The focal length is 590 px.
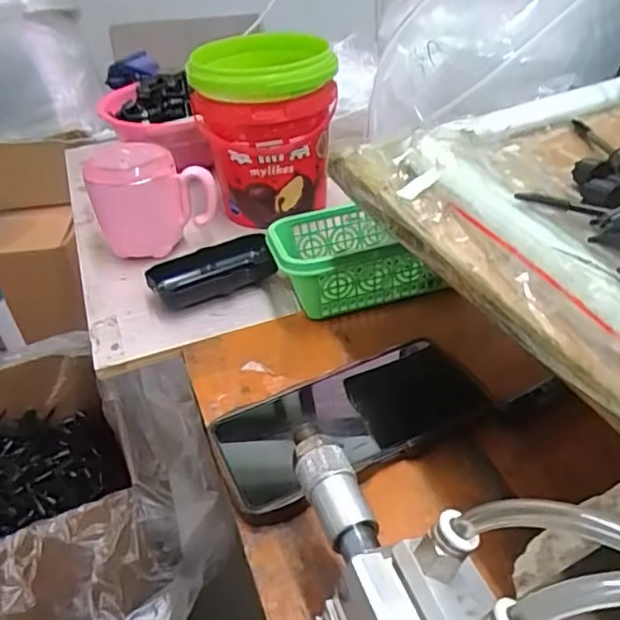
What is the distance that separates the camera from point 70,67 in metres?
1.51

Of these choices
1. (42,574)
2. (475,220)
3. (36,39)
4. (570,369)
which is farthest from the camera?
(36,39)

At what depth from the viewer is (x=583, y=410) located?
0.36 meters

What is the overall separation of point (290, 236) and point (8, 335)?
850 mm

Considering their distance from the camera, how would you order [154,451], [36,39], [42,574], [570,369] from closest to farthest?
[570,369], [42,574], [154,451], [36,39]

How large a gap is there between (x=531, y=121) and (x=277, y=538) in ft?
0.96

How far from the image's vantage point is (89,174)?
1.668 ft

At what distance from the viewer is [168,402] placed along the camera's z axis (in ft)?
2.67

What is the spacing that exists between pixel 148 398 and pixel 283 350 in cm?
45.7

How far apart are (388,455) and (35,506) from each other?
2.083ft

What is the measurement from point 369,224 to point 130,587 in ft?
1.54

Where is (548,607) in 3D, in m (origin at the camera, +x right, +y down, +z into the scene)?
(0.068, 0.085, 0.168)

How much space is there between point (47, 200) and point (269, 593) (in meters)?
1.46

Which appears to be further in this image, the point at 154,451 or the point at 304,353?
the point at 154,451

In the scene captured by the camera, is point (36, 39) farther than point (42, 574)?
Yes

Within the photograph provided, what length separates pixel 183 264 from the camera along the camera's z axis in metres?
0.51

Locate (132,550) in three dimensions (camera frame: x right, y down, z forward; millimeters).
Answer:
(-194, 263, 649)

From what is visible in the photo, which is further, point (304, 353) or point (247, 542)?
point (304, 353)

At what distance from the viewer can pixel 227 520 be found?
692 millimetres

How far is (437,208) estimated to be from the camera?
1.009ft

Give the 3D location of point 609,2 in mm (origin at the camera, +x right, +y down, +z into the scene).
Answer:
(230, -236, 455)

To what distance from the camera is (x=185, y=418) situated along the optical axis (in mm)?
748

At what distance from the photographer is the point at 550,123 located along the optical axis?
0.38m
